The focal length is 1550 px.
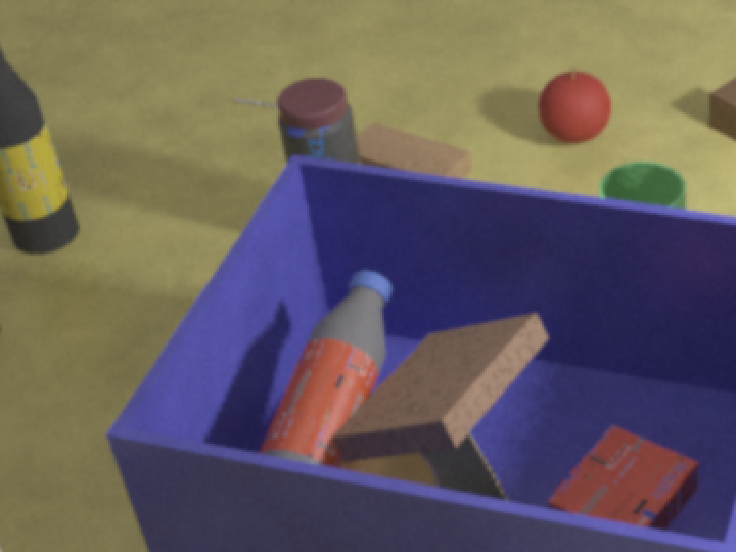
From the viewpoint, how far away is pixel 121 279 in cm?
137.8

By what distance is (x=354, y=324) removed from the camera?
3.612 feet

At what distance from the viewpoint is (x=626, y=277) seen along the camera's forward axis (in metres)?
1.137

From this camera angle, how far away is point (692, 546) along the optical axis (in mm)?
858

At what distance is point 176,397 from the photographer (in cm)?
105.3

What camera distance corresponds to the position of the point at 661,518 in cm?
106.3

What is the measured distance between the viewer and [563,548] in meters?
0.900

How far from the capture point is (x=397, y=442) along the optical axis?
1.019 metres
